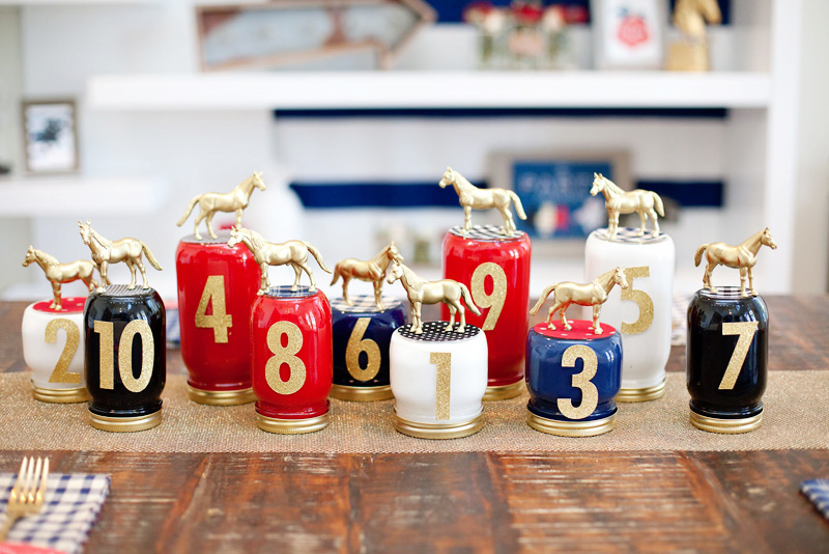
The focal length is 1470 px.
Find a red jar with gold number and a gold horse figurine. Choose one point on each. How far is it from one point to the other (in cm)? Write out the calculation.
Red jar with gold number: at (493, 298), depth ~ 149.7 cm
Gold horse figurine: at (278, 256), depth ~ 141.5 cm
Difference in the image plane ~ 21.6 cm
Depth difference = 149.7 - 141.5 = 8.2 cm
Distance = sqrt(difference in the image plane**2 + depth difference**2) = sqrt(21.6**2 + 8.2**2) = 23.1 cm
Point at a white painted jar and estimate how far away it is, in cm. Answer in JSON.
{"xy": [636, 304], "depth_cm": 149.0}
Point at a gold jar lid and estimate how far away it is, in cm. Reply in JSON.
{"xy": [438, 428], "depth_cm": 138.5}
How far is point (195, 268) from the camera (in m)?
1.476
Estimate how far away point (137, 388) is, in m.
1.405
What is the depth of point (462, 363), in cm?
137.1
